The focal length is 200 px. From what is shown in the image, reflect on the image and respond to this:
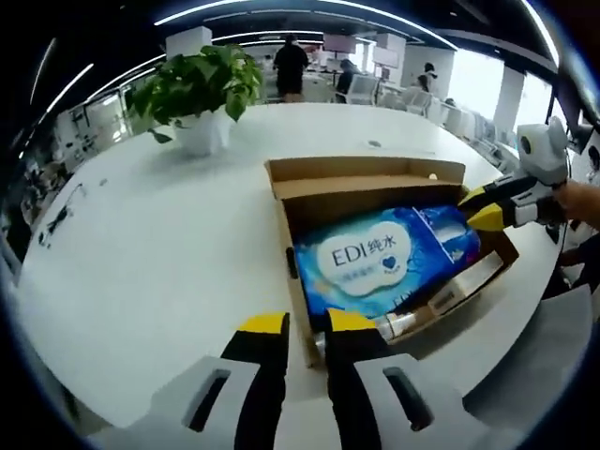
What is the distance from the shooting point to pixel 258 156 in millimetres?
453

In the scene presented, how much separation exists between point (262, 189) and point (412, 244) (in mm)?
267

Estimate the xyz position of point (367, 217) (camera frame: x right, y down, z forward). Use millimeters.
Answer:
(72, -7, 232)

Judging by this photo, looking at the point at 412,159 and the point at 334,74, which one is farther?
the point at 334,74

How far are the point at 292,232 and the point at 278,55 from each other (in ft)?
9.145

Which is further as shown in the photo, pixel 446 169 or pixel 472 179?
pixel 472 179

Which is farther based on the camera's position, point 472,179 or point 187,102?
point 472,179

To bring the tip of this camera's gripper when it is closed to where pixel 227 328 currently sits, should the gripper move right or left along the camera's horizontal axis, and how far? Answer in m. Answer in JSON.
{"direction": "left", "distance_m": 0.085}

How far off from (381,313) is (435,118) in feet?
15.209

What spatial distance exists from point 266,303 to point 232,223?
0.142m

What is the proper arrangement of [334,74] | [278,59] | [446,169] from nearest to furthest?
1. [446,169]
2. [278,59]
3. [334,74]

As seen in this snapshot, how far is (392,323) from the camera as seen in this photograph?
164 mm

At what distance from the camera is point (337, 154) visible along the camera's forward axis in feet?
1.540

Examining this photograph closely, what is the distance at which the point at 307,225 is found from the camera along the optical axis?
8.88 inches

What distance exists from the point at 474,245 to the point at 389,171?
0.759 feet

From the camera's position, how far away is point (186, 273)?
22.7 cm

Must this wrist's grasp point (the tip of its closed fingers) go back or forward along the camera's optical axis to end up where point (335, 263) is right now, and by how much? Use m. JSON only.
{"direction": "forward", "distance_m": 0.084}

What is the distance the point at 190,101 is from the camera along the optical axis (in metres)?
0.310

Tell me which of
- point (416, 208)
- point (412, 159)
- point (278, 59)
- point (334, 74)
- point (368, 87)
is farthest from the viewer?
point (334, 74)

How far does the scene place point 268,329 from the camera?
0.280 feet

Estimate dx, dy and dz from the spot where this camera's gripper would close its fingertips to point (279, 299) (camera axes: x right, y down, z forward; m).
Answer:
(-0.029, 0.036, 0.089)

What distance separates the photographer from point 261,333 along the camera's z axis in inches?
3.20

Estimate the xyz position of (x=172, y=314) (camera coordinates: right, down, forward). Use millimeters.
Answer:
(-165, 112, 183)

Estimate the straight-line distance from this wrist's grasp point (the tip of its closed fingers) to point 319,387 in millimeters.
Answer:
112

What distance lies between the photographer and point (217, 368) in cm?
5.1

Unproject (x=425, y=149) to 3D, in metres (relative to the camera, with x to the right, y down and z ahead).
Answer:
(0.406, -0.255, 0.562)

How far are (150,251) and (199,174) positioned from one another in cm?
21.9
